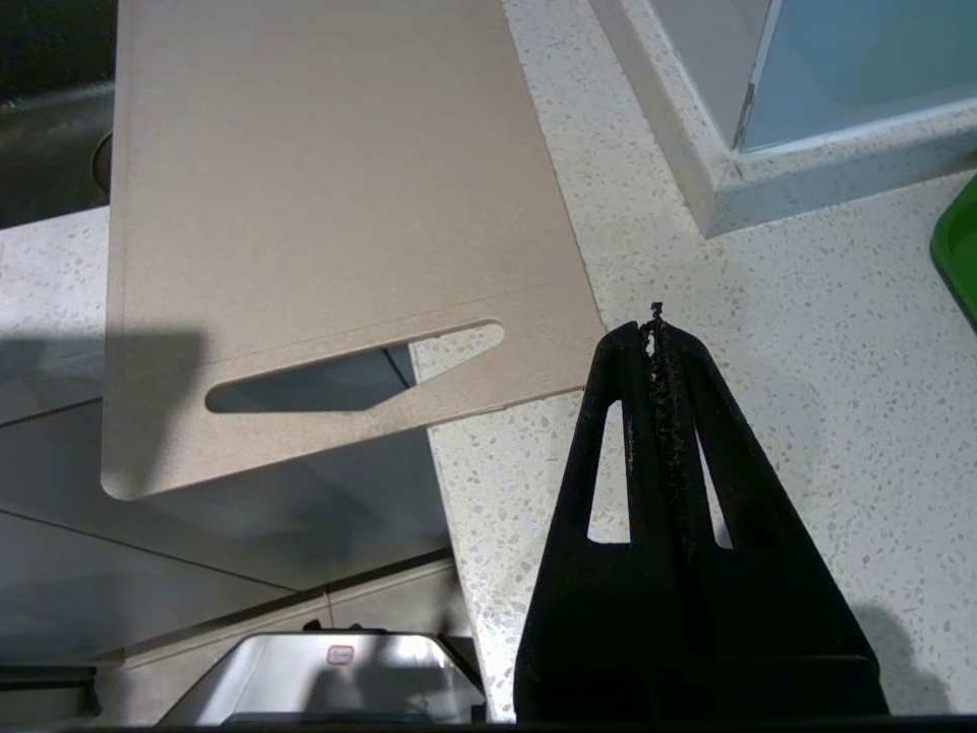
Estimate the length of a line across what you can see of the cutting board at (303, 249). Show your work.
Actual size ≈ 24.9 cm
Edges: (111, 249), (577, 249)
Apparent size = 577 - 111 = 466 px
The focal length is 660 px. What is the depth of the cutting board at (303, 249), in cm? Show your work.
Distance from the camera = focal length * actual size / apparent size = 660 * 24.9 / 466 = 35.3 cm
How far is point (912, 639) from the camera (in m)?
0.271
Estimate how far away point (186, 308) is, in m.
0.335
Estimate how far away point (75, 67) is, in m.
0.701
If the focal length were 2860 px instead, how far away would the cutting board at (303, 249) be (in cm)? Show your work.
Distance from the camera = focal length * actual size / apparent size = 2860 * 24.9 / 466 = 152.8 cm
